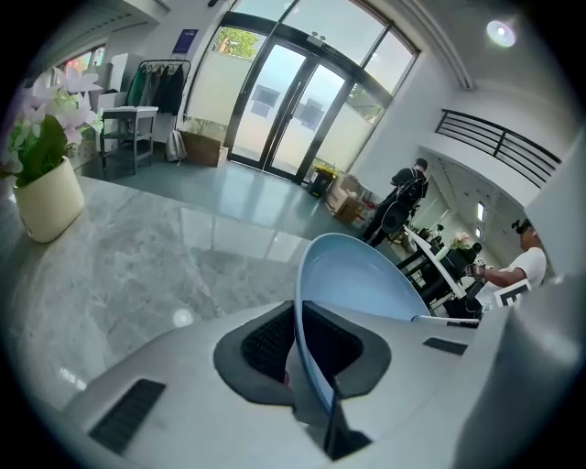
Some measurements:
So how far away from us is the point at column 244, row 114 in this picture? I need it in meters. Depth: 1.811 m.
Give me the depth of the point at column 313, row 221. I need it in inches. Close to 75.6 in.
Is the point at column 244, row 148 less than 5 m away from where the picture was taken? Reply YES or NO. YES.
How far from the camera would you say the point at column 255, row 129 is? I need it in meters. About 2.028 m from the camera.
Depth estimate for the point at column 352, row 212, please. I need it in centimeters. Around 235.5 cm.
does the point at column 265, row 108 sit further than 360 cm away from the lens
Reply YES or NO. NO.
